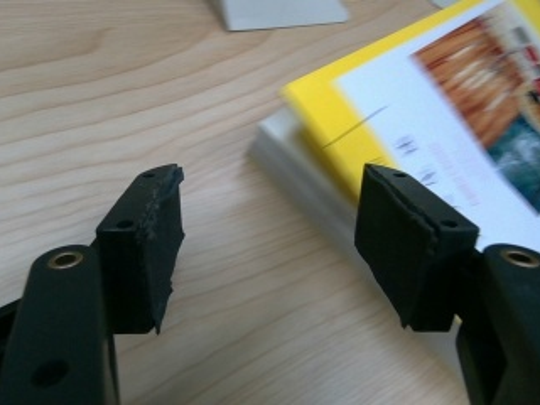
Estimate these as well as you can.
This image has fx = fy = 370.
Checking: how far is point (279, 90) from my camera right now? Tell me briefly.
Somewhere near 165 millimetres.
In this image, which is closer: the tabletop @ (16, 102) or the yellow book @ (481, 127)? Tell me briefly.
I'd say the tabletop.
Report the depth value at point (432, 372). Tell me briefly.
121 millimetres from the camera.
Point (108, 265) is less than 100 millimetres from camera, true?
Yes.
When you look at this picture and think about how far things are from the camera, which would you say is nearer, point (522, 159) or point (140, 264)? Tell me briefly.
Looks like point (140, 264).
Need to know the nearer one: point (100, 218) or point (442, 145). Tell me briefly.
Point (100, 218) is closer.
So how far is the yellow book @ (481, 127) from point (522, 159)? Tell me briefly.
Close to 23 millimetres.
